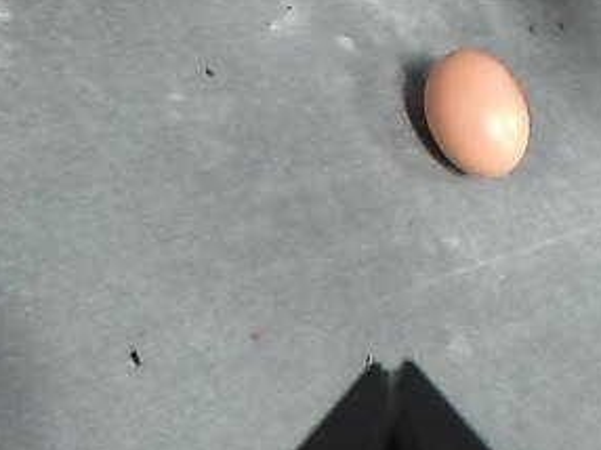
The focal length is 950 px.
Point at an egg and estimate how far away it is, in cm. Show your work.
Location: (473, 95)
Edge pixels: (477, 49), (477, 173)
Apparent size = 173 − 49 = 124 px
Real size ≈ 5.7 cm
Distance = focal length × real size ÷ apparent size = 950 × 5.7 ÷ 124 = 43.7 cm
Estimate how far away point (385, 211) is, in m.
0.398
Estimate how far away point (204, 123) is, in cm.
37.2
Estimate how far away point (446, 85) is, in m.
0.417
